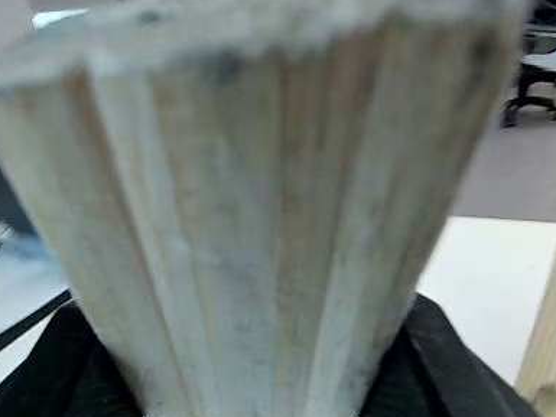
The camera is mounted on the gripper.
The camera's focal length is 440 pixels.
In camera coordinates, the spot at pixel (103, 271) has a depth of 0.056 m.
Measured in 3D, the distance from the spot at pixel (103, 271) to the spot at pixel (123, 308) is 0.006 m.
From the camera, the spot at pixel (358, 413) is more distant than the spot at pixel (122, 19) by 0.027 m.
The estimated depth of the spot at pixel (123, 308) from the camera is 0.059 m.
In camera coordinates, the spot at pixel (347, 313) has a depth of 0.060 m.
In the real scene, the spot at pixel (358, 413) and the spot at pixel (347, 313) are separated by 0.032 m, point to point.
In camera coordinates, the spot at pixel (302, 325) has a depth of 0.060 m.
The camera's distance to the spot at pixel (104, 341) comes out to 0.064 m.
